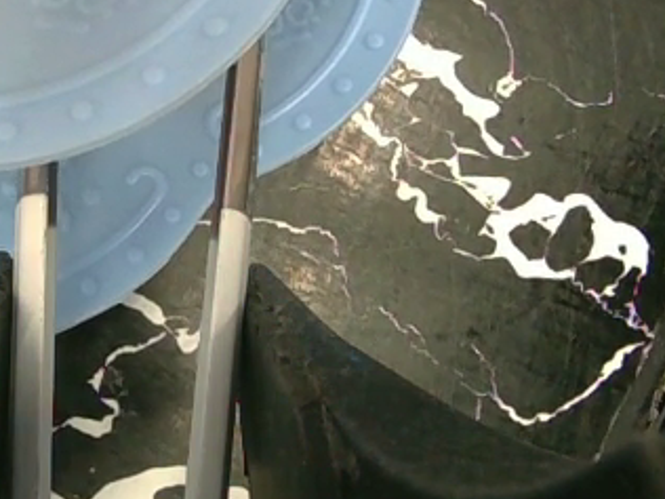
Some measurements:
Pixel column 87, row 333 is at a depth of 22 cm.
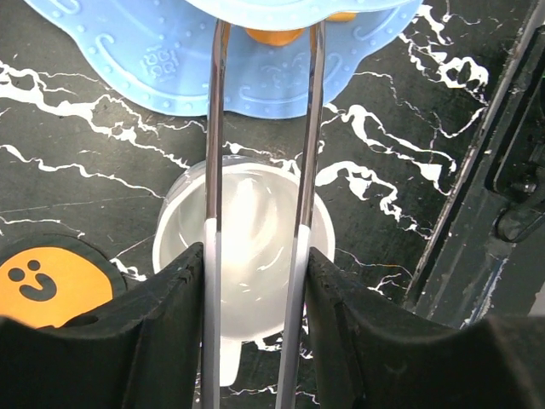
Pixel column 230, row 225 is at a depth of 22 cm.
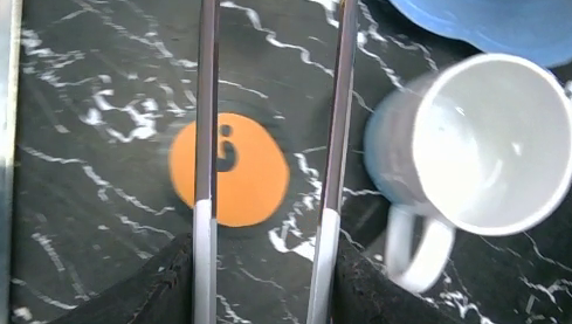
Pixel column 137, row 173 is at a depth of 30 cm.
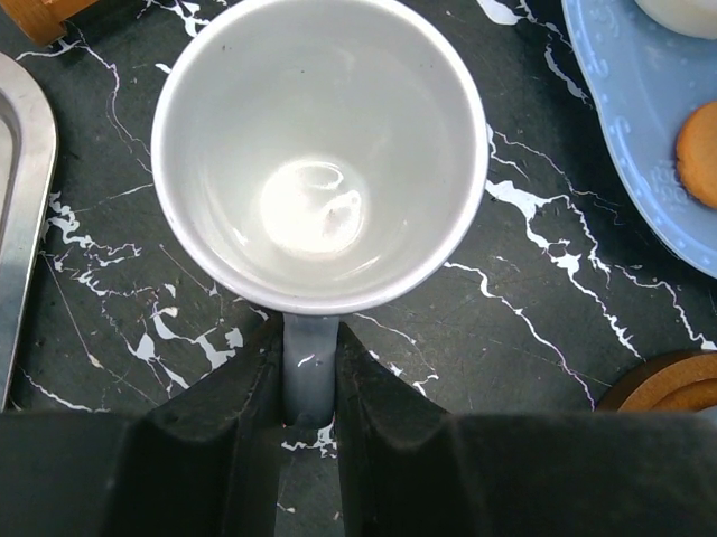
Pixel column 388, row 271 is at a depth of 11 cm.
